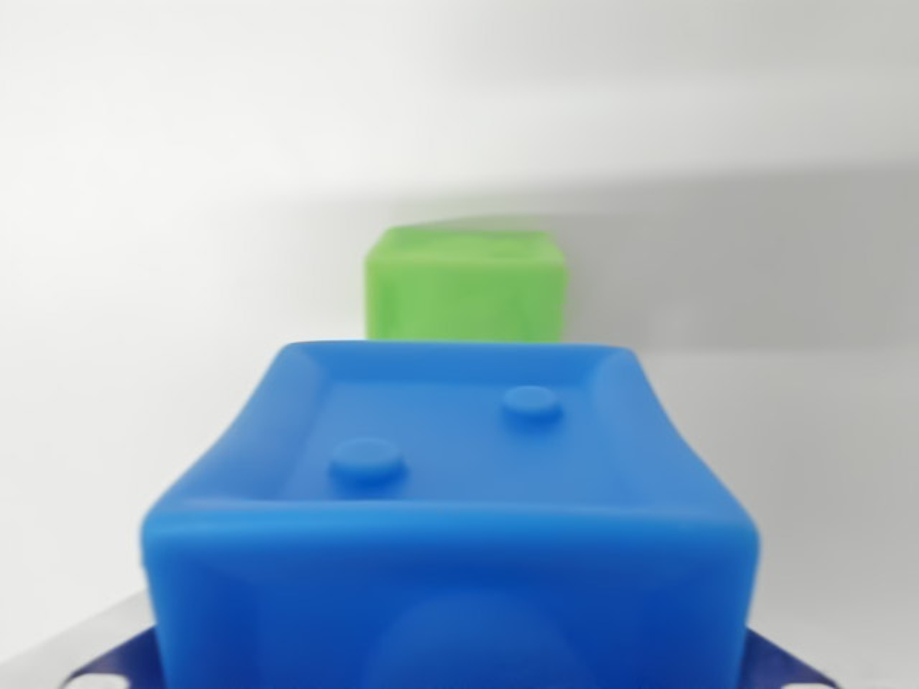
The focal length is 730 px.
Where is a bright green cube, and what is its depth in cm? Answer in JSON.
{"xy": [490, 286], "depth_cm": 18.8}
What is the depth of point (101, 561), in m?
0.269
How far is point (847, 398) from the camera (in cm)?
25.0
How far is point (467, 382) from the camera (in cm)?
10.2
